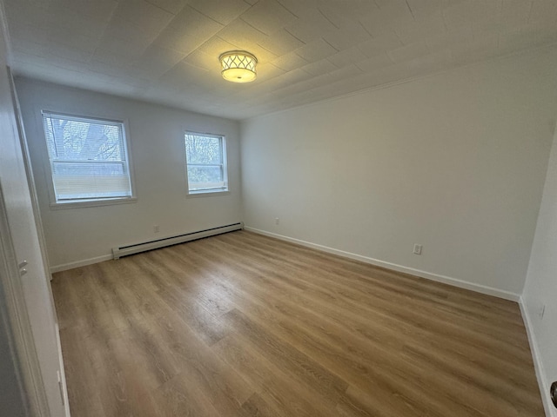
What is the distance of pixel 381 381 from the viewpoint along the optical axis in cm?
144

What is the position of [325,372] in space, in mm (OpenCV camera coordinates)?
(314, 1107, 1502)

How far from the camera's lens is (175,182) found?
4.02 meters

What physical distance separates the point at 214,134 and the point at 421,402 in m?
4.64

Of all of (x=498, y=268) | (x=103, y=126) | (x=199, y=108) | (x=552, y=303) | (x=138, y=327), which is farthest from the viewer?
(x=199, y=108)

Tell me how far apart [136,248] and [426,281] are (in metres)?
4.17

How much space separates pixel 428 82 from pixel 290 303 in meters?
2.86

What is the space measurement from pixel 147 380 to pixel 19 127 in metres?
2.08

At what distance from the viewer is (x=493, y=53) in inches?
80.6

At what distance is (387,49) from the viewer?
1.99 meters

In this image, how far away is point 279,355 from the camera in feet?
5.36

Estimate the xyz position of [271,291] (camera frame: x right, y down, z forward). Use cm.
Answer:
(-7, 93, 249)

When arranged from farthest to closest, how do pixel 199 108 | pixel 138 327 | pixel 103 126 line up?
1. pixel 199 108
2. pixel 103 126
3. pixel 138 327

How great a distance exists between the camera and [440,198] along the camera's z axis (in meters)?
2.56

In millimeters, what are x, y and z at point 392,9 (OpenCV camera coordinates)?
(769, -1352, 1506)

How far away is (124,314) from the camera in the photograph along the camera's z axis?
210cm

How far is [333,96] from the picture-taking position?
3.24m

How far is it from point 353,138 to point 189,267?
296cm

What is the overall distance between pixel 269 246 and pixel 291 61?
111 inches

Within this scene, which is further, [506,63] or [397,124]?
[397,124]

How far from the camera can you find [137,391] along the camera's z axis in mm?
1381

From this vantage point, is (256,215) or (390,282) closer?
(390,282)
